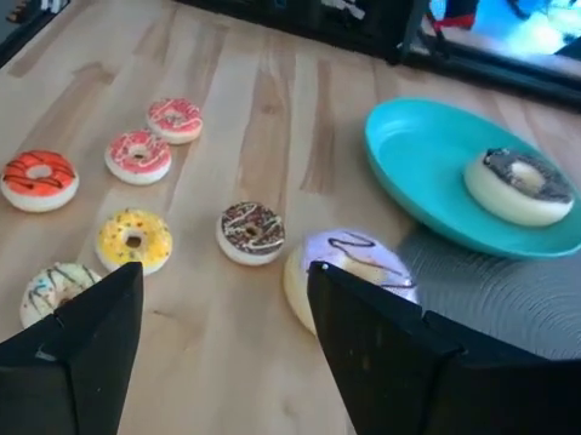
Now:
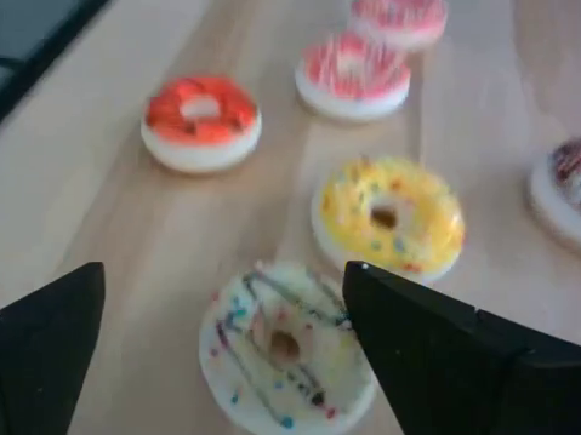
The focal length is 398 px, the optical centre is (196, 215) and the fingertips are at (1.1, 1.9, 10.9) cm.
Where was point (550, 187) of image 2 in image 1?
[220, 227]
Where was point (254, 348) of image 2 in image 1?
[47, 304]
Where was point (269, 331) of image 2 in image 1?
[58, 297]
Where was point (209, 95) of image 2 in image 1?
[45, 165]
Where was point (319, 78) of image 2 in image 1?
[116, 158]
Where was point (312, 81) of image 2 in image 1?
[112, 159]
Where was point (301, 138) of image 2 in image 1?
[104, 192]
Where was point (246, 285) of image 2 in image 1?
[48, 273]
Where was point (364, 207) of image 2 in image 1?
[121, 235]
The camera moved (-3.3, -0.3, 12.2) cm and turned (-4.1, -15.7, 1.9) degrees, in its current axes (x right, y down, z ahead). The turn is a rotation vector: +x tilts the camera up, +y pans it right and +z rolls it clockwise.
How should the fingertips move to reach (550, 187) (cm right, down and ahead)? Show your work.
Match in image 1: (220, 227)
Lens distortion: small
Corrected for the turn = (220, 227) rotated by (4.1, 15.7, -1.9) degrees = (334, 195)
Shift in x = 334 - 550 = -216 px
Pixels from centre = 334 - 196 = 138 px
Depth = (focal length * move right - pixels from centre * move ahead) / shift = (398 * (-3.3) - 138 * 12.2) / (-216) = (-1313.4 - 1683.6) / (-216) = -2997 / (-216) = 13.9 cm
Right of the camera: about 12.6 cm
Down from the camera: about -1.0 cm
Offset = (right, down, depth) - fingertips = (12.6, -1.0, 13.9) - (1.1, 1.9, 10.9) = (11.5, -2.9, 3.0) cm
Would the fingertips close on that exact spot? no
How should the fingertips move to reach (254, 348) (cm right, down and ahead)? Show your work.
Match in image 1: (47, 304)
Lens distortion: small
Corrected for the turn = (47, 304) rotated by (4.1, 15.7, -1.9) degrees = (166, 273)
Shift in x = 166 - 254 = -88 px
Pixels from centre = 166 - 196 = -30 px
Depth = (focal length * move right - pixels from centre * move ahead) / shift = (398 * (-3.3) - (-30) * 12.2) / (-88) = (-1313.4 - (-366)) / (-88) = -947.4 / (-88) = 10.8 cm
Right of the camera = (x - centre x) * depth / focal length = (254 - 196) * 10.8 / 398 = 1.6 cm
Down from the camera = (y - centre y) * depth / focal length = (348 - 215) * 10.8 / 398 = 3.6 cm
Offset = (right, down, depth) - fingertips = (1.6, 3.6, 10.8) - (1.1, 1.9, 10.9) = (0.5, 1.7, -0.1) cm
Would the fingertips close on that exact spot? maybe
